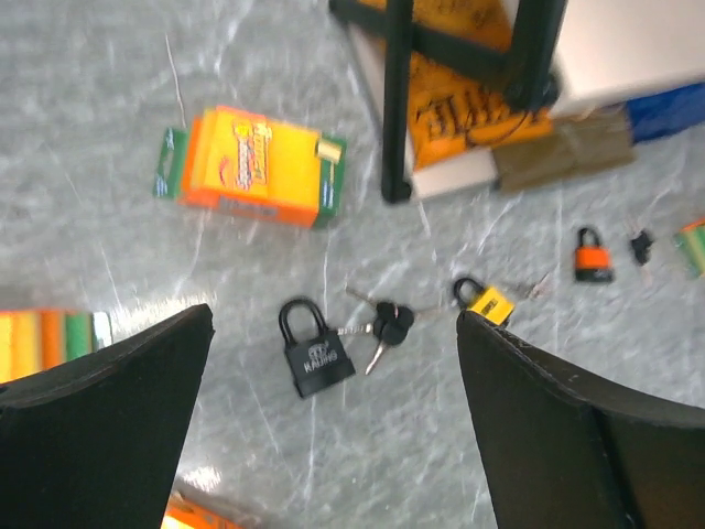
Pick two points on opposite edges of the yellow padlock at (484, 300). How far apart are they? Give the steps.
Actual size ≈ 6.7 cm
Endpoints: (454, 284), (510, 313)
Size in the image = √((510 - 454)² + (313 - 284)²) = 63 px
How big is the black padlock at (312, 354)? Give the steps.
Actual size ≈ 8.7 cm
Endpoints: (287, 303), (329, 386)
Size in the image = √((329 - 287)² + (386 - 303)²) = 93 px
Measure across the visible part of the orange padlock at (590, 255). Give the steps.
Actual size ≈ 4.1 cm
Endpoints: (575, 255), (608, 255)
Size in the image = 608 - 575 = 33 px
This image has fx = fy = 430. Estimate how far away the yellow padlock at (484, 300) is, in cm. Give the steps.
Depth = focal length · actual size / size in the image = 430 · 6.7 / 63 = 45.7 cm
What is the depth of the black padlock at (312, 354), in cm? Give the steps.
Depth = focal length · actual size / size in the image = 430 · 8.7 / 93 = 40.2 cm
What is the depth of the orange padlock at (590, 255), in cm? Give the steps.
Depth = focal length · actual size / size in the image = 430 · 4.1 / 33 = 53.4 cm
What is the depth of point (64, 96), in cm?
38.4
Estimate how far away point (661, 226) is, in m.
0.593
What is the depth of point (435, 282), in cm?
47.2
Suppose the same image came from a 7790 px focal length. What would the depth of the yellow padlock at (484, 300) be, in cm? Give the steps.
Depth = focal length · actual size / size in the image = 7790 · 6.7 / 63 = 828.5 cm
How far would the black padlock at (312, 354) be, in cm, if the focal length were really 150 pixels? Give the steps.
Depth = focal length · actual size / size in the image = 150 · 8.7 / 93 = 14.0 cm
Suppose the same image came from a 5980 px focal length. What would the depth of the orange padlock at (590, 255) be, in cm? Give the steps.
Depth = focal length · actual size / size in the image = 5980 · 4.1 / 33 = 743.0 cm
